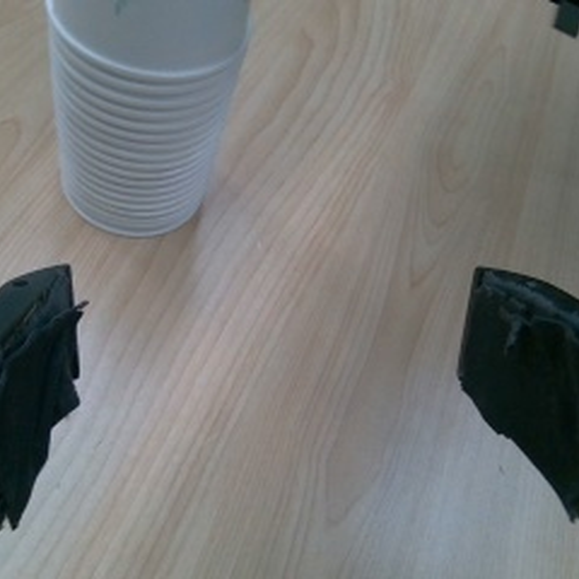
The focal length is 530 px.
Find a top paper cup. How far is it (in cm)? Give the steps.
Pixel: (172, 39)
Edge pixels: (68, 39), (244, 39)
Apparent size = 244 - 68 = 176 px
Real size ≈ 5.9 cm
Depth = focal length · real size / apparent size = 530 · 5.9 / 176 = 17.8 cm
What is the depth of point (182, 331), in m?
0.23
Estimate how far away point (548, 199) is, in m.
0.32
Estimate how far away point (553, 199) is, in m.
0.33
